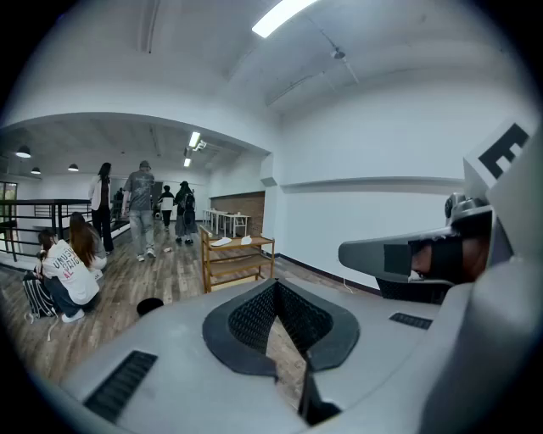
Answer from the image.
(1) What's the depth of the point at (277, 158) in this frame? Give it in metres. Format: JSON
Solution: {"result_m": 2.38}
(2) Does the gap between the lens and the point at (343, 217) exceed 0.8 metres? Format: JSON
Solution: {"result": true}
(3) Seen from the camera, which is farther off, the point at (299, 264) or the point at (254, 164)? Format: JSON
Solution: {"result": "point at (254, 164)"}
(4) Distance of the point at (246, 224) from the lens? Give it in metres. Format: JSON
Solution: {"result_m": 3.63}
(5) how far is it the point at (299, 264) to the point at (377, 188)
Give it in metres. Format: JSON
Solution: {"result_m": 1.74}
(6) From the camera, how far is the point at (377, 188)? Give it in metres. Format: JSON
Solution: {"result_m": 1.36}
(7) How far back from the lens is the point at (161, 224)? Give it in metres. Format: JSON
Solution: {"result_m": 4.53}
